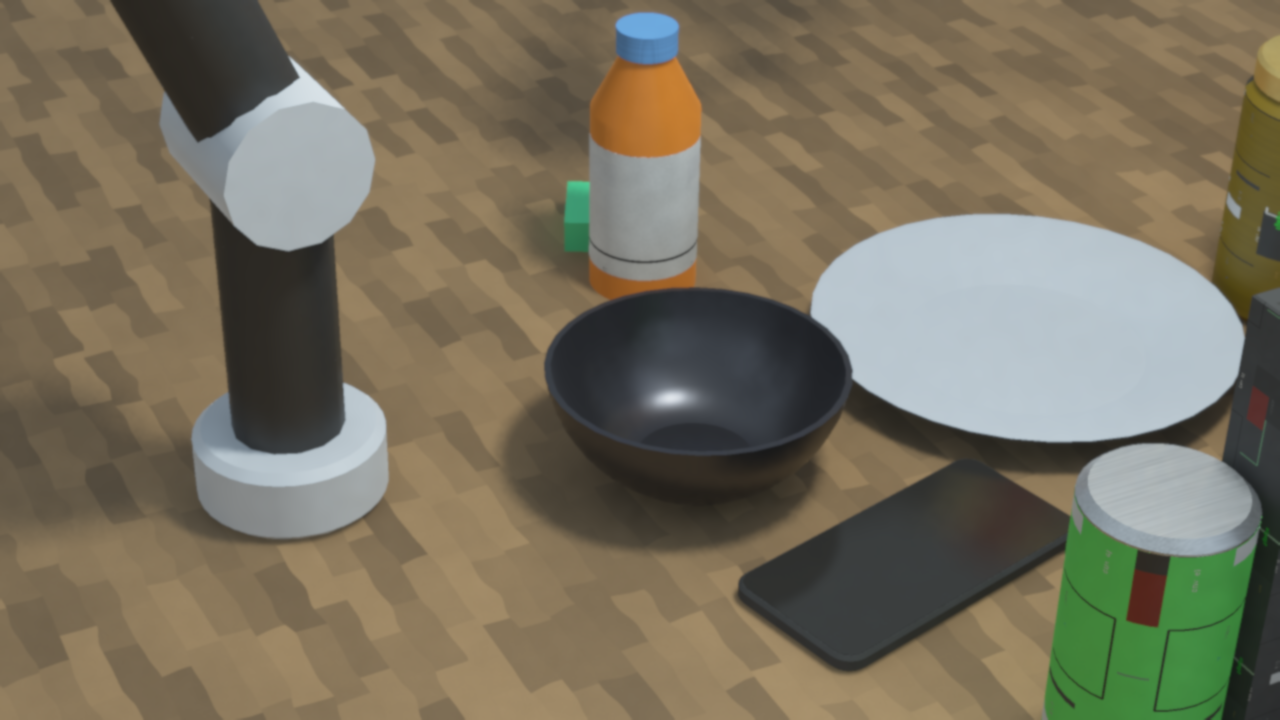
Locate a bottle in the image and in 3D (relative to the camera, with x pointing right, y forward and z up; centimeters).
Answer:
(644,164), at (0.2, 112.0, 9.5)

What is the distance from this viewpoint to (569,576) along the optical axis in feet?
3.210

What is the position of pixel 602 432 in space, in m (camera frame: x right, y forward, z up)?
(-0.016, 0.977, -0.031)

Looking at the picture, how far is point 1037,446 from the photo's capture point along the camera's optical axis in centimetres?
106.5

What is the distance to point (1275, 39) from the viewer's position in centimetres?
112.1

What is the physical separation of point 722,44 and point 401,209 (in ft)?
0.915

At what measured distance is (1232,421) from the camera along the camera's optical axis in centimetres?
84.2

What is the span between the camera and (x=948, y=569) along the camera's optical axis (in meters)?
0.973

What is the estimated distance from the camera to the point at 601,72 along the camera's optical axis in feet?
4.558

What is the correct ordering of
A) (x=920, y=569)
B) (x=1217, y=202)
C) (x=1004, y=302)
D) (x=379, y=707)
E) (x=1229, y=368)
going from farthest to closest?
(x=1217, y=202)
(x=1004, y=302)
(x=1229, y=368)
(x=920, y=569)
(x=379, y=707)

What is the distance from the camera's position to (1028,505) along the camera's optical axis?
1.012m

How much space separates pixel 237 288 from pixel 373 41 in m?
0.501

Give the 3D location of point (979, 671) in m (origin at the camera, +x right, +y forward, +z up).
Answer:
(0.137, 0.931, -0.125)

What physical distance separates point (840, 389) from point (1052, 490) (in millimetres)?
107

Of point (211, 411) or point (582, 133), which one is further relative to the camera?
point (582, 133)

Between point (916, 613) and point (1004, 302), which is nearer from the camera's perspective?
point (916, 613)

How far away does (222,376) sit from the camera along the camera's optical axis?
110.4 centimetres

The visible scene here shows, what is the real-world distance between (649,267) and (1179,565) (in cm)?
40.8

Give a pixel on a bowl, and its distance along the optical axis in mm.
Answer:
(697, 391), 1079 mm
